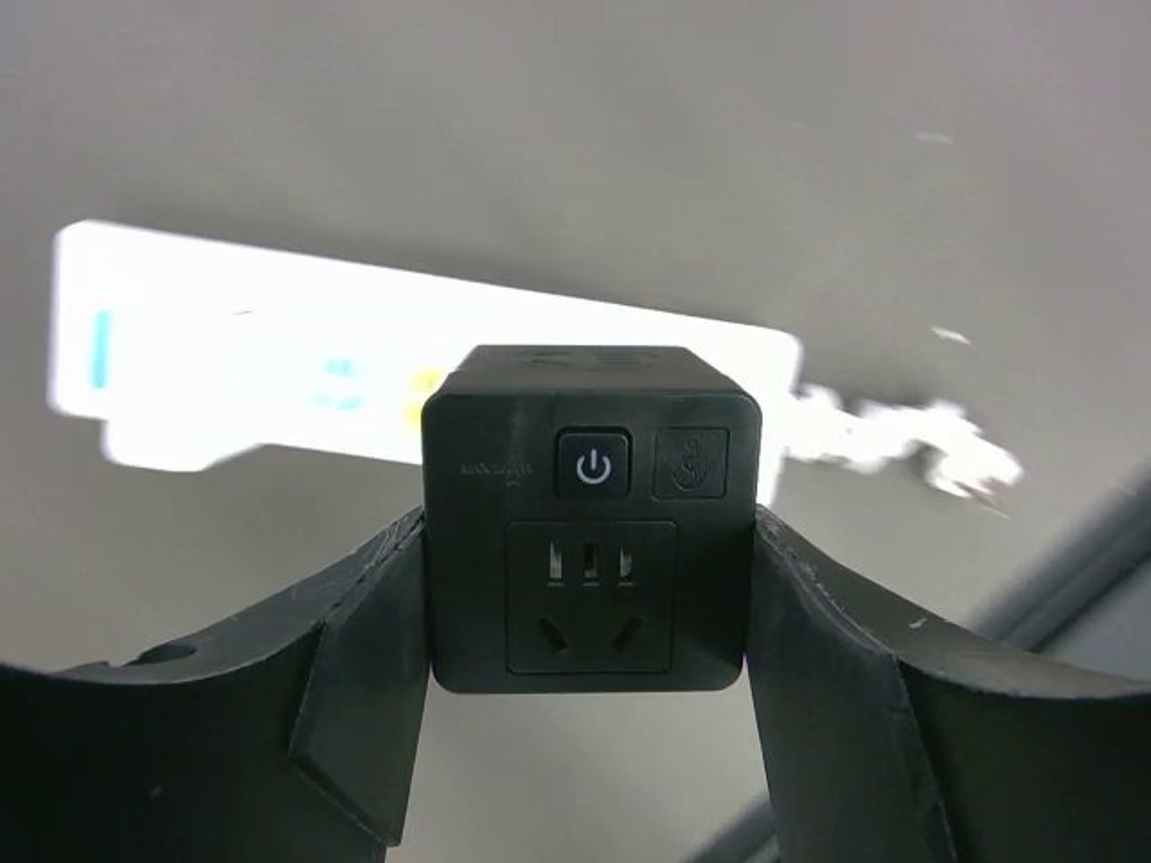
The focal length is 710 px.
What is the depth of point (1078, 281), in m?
0.328
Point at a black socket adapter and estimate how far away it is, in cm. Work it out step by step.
Pixel: (588, 471)
Endpoints: (427, 519), (752, 519)
Size in the image = 752 - 427 = 325 px
Real size ≈ 5.7 cm
Distance from the camera = focal length · real size / size in the image = 710 · 5.7 / 325 = 12.5 cm
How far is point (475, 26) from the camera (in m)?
0.301
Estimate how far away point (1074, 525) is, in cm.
34.6
